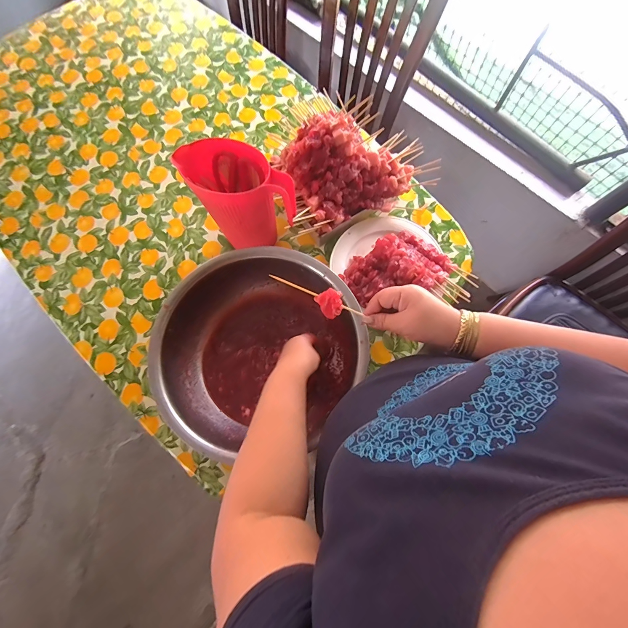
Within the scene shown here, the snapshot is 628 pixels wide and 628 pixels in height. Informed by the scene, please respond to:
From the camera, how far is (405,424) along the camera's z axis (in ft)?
0.779

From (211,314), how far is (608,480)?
2.040 feet

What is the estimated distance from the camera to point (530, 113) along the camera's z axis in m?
0.948

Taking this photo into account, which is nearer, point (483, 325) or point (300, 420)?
point (483, 325)

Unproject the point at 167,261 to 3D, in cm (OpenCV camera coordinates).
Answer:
(-33.6, -12.0, 71.0)

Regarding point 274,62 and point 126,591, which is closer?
point 274,62

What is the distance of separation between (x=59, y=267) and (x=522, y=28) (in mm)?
1321

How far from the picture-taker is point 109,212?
745 millimetres

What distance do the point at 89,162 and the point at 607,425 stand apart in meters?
1.048

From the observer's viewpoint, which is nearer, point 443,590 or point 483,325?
point 443,590

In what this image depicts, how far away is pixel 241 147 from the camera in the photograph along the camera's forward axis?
1.755 feet

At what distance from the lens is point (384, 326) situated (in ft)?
1.415

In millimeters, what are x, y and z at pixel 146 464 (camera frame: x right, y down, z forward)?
(-715, 642, 1320)

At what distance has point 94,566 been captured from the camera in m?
1.103

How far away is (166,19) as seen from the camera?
919mm

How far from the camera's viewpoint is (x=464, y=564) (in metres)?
0.149

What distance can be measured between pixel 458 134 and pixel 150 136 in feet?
3.079

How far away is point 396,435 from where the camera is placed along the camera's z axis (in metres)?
0.232

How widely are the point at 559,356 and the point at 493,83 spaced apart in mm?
1110

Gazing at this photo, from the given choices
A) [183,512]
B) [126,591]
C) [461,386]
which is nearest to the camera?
[461,386]

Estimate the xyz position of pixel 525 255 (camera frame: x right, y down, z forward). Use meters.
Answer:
(0.774, -0.215, 1.135)

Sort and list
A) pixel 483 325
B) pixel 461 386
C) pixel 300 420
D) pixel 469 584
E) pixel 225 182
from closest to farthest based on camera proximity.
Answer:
pixel 469 584 → pixel 461 386 → pixel 483 325 → pixel 300 420 → pixel 225 182

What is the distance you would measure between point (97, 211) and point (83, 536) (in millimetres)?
1118
